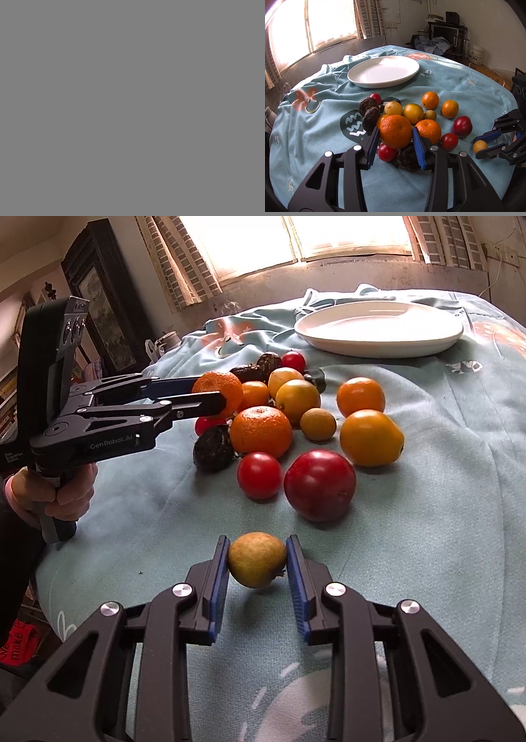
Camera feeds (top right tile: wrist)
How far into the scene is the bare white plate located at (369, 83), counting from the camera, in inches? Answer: 9.7 in
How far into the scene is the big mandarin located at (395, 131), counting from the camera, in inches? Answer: 4.3 in
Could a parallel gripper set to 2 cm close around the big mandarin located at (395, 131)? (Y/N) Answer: N
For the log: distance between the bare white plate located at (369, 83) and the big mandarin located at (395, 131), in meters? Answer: 0.171 m
